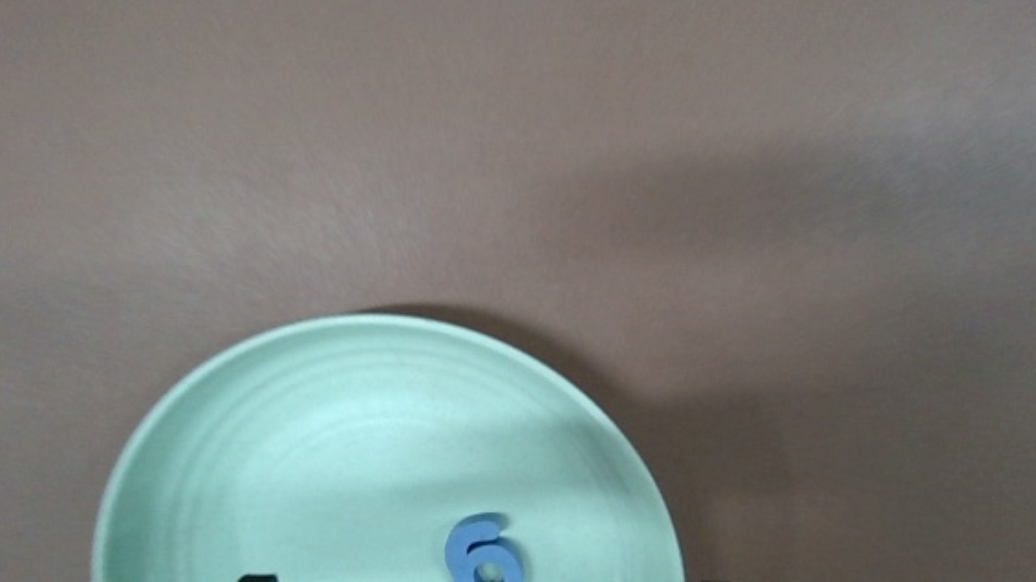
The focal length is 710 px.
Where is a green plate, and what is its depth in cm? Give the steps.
Location: (319, 458)
Edges: (96, 547), (676, 547)
Size in pixels = 676 − 96 = 580 px
Actual size ≈ 19.4 cm
Depth = focal length × actual size ÷ size in pixels = 710 × 19.4 ÷ 580 = 23.7 cm
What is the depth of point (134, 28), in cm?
23.6
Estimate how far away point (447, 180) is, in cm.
24.0
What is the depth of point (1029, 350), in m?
0.240
